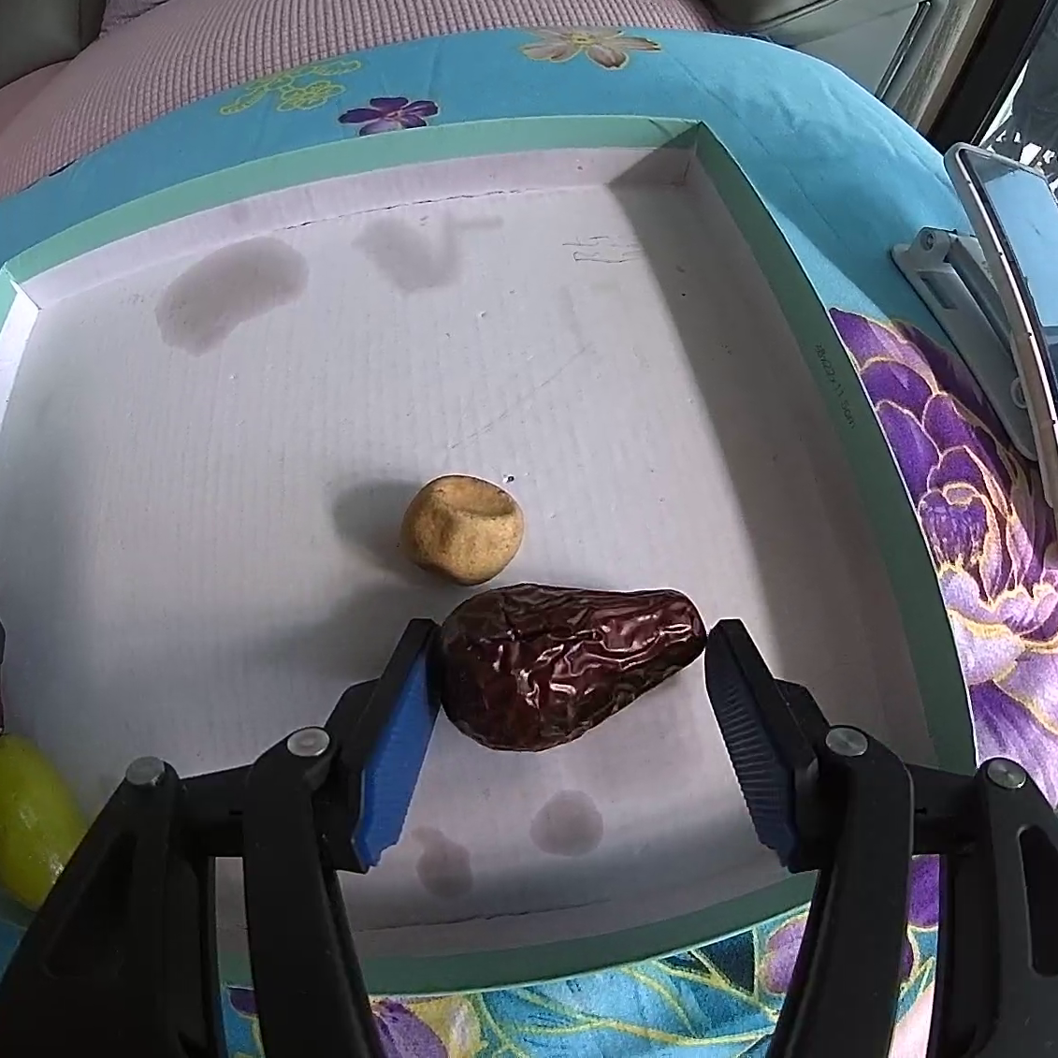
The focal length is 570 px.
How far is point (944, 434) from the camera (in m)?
0.161
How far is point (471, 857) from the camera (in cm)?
10.9
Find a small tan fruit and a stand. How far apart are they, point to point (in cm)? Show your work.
Small tan fruit: at (463, 530), depth ≈ 11.7 cm
Stand: at (977, 328), depth ≈ 18.7 cm
Offset in the image plane ≈ 20.4 cm
Depth offset = 18.7 - 11.7 = 7.0 cm
Total distance = sqrt(offset in the image plane^2 + depth offset^2) = sqrt(20.4^2 + 7.0^2) = 21.6 cm
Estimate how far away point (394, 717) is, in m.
0.084
